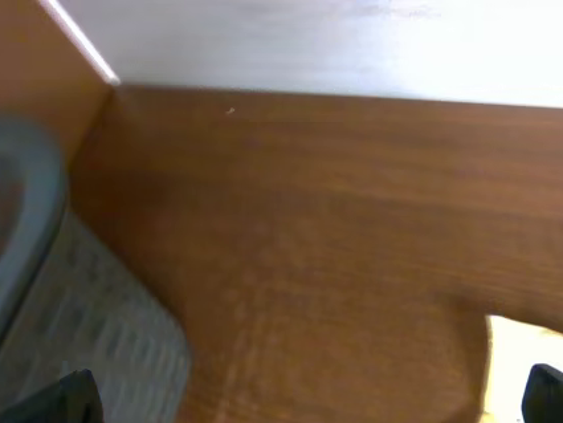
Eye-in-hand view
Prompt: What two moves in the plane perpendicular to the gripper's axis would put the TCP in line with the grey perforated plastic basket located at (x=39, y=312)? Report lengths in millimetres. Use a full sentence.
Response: The sideways and vertical offset from the gripper's axis to the grey perforated plastic basket located at (x=39, y=312) is 140 millimetres to the left and 57 millimetres down.

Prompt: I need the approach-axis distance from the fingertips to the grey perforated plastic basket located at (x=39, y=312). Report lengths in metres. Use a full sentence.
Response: Depth-wise, along the approach, the grey perforated plastic basket located at (x=39, y=312) lies in front of the fingers by 0.108 metres.

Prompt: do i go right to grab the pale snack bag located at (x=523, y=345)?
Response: Yes.

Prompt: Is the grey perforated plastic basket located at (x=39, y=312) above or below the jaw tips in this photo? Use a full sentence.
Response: In the photo, the grey perforated plastic basket located at (x=39, y=312) is above the jaw tips.

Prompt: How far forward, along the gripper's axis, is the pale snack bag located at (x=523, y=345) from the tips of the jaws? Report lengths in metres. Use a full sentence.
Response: The approach-axis offset between the TCP and the pale snack bag located at (x=523, y=345) is 0.210 metres.

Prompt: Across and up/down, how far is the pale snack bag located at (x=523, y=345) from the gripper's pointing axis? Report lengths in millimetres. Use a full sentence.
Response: To center the pale snack bag located at (x=523, y=345) on the tool axis, the gripper moves 173 millimetres to the right and 162 millimetres down.

